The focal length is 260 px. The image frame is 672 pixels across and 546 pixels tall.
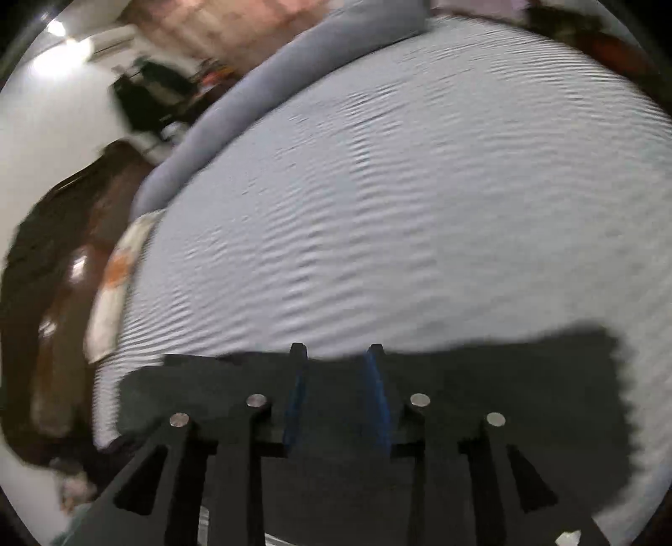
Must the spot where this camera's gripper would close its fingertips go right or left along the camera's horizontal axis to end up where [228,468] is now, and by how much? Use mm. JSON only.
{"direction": "left", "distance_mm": 27}

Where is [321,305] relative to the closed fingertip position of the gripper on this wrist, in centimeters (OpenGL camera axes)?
(-1.4, 1.7, -11.6)

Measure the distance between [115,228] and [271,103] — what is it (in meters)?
1.167

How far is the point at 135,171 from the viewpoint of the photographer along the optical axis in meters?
1.272

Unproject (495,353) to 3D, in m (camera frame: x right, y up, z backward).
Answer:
(0.110, -0.047, -0.147)

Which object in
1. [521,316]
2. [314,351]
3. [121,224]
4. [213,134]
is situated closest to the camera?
[521,316]

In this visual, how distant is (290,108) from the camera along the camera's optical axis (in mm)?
594

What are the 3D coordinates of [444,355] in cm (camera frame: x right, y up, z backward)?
(7.8, -5.0, -16.7)

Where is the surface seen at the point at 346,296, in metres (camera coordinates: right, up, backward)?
(0.011, -0.011, -0.235)

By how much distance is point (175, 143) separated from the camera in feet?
5.467

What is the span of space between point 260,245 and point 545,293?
334mm

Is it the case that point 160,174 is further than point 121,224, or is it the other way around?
point 121,224

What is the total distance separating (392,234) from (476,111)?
0.735 ft

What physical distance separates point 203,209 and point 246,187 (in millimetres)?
184

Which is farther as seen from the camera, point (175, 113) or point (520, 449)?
point (175, 113)

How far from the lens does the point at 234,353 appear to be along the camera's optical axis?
281 millimetres

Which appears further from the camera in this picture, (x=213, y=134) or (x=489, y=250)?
(x=213, y=134)

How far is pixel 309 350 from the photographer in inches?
9.11

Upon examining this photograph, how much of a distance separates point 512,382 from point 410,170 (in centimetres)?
23.2

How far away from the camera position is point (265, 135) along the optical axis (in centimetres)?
57.7

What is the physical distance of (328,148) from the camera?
0.368 m

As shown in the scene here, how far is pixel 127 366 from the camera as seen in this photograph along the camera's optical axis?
1.669ft

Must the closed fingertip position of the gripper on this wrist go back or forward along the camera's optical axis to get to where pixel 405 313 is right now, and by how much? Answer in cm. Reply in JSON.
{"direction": "forward", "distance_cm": 6.9}

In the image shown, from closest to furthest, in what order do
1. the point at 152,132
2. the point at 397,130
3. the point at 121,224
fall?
the point at 397,130, the point at 121,224, the point at 152,132

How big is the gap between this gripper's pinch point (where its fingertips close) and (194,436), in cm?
8.3

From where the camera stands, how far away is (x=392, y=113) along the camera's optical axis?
0.329 metres

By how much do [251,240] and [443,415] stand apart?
0.353 meters
